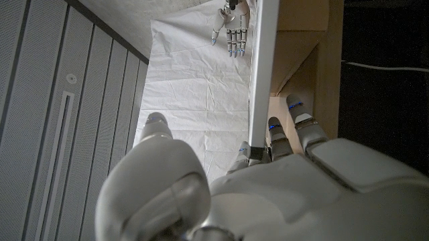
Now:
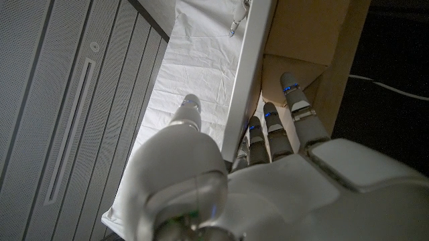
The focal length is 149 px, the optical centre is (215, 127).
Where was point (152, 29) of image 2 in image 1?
[129, 53]
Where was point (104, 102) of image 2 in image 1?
[88, 134]
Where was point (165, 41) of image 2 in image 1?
[144, 63]
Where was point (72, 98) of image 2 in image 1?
[52, 136]
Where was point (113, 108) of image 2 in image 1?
[99, 138]
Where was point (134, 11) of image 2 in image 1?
[108, 38]
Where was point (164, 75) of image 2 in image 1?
[149, 94]
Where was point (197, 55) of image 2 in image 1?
[180, 68]
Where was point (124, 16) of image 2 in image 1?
[99, 46]
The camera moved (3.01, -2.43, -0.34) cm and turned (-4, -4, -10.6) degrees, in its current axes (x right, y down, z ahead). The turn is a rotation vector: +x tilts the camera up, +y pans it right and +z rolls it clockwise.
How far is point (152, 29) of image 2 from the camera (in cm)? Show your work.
In image 1: (129, 53)
Lens distortion: small, but non-square pixels can throw off triangulation
Depth by eye ≈ 178.9 cm
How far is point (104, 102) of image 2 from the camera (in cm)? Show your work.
In image 1: (88, 134)
Lens distortion: small
Without the rotation = (88, 134) rotated by (4, 4, 10.6) degrees = (106, 102)
Parallax in x = 106 − 104 = 2 px, too small to triangulate
Depth by eye ≈ 148.9 cm
